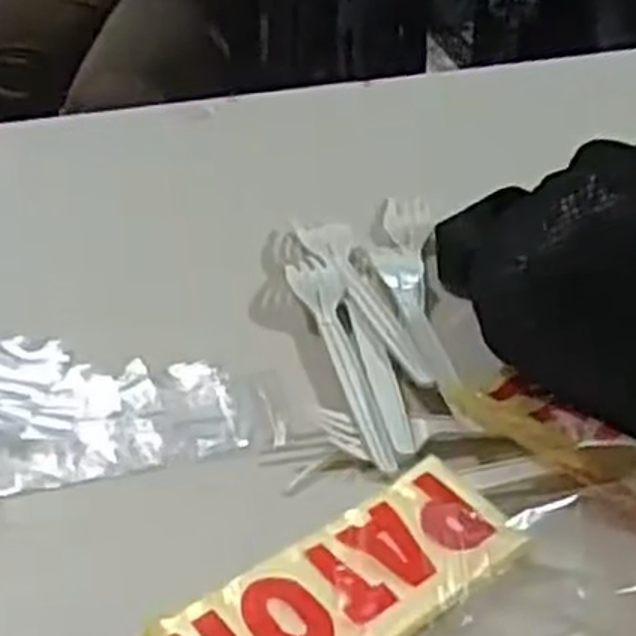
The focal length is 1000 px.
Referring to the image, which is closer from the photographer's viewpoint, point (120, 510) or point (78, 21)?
point (120, 510)

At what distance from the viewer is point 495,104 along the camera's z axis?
2.122 ft

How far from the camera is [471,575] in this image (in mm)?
341

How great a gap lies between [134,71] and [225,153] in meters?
0.572

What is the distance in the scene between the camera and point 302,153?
26.74 inches

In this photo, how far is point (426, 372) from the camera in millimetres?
425

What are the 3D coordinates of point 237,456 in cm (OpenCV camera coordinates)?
(-3.2, 5.6, 40.1)

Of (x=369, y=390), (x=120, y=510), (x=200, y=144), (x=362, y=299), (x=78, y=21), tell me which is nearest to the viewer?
(x=120, y=510)

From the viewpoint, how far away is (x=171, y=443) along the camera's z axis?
40.5 centimetres

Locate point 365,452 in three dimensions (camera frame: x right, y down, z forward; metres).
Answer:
(0.019, 0.053, 0.395)

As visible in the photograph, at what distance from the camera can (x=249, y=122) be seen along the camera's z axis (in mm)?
669

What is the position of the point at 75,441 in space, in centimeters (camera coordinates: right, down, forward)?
(-9.6, 4.9, 39.8)

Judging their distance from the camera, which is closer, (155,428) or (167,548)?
(167,548)

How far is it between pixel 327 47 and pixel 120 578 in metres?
0.969

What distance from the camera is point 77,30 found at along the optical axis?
4.225ft

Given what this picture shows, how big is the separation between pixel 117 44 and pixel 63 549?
3.065 ft

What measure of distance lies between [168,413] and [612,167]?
0.218 meters

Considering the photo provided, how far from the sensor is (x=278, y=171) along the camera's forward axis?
0.680 meters

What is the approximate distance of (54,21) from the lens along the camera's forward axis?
50.71 inches

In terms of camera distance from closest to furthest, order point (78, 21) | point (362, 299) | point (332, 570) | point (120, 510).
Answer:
point (332, 570), point (120, 510), point (362, 299), point (78, 21)

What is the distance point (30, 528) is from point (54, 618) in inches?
1.69

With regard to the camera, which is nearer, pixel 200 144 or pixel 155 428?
pixel 155 428

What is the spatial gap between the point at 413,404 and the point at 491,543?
8.3 centimetres
